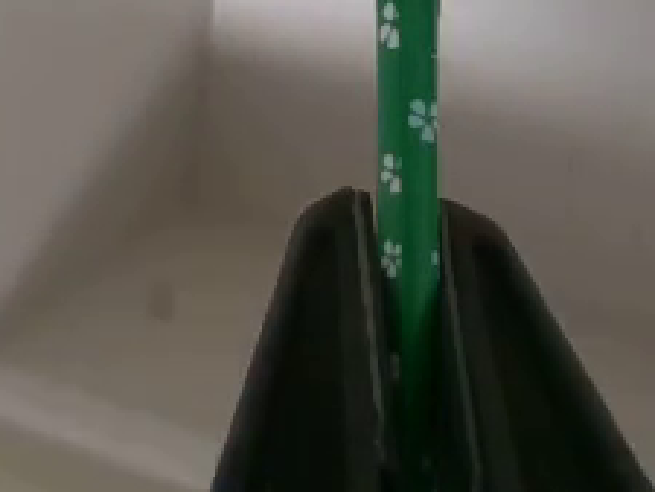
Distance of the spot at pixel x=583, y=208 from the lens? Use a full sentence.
From where the picture was taken, the spot at pixel x=583, y=208 is about 31.4 centimetres away.

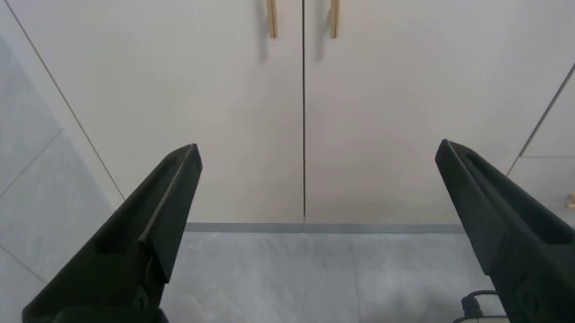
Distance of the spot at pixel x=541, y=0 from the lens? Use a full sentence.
From where the picture was taken, the spot at pixel x=541, y=0 is about 37.4 centimetres away.

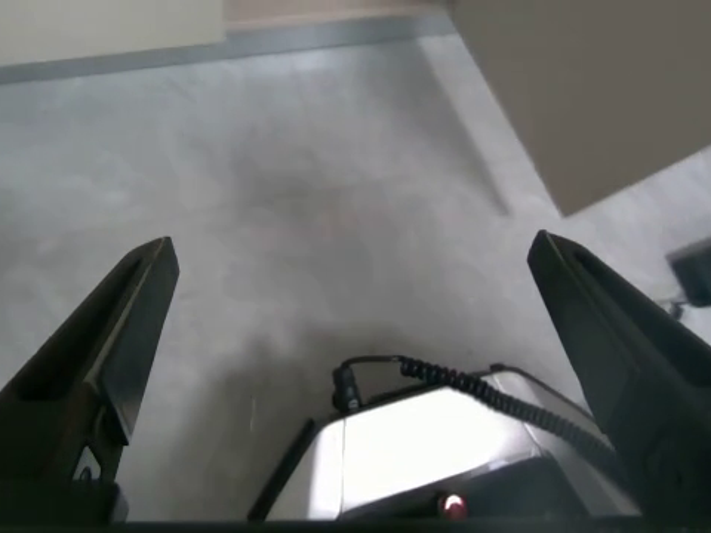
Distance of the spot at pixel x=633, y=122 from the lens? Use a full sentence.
From where the picture was taken, the spot at pixel x=633, y=122 is about 61.3 centimetres away.

